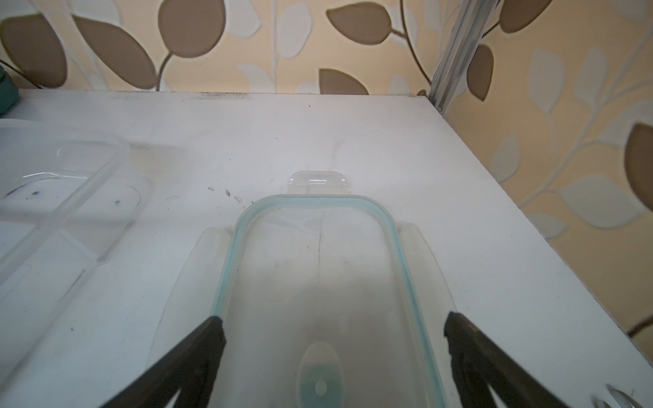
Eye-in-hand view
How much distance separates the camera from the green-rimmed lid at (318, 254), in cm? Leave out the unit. 20.9
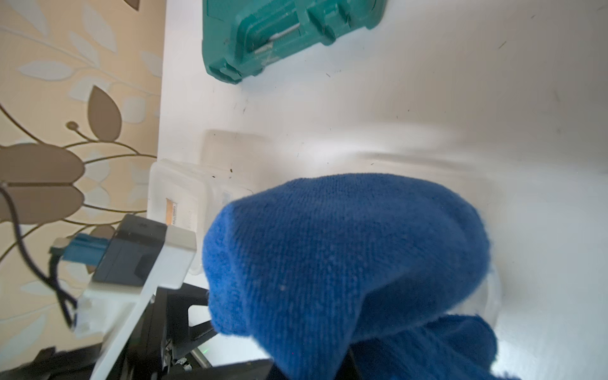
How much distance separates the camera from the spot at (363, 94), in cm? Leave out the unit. 22.0
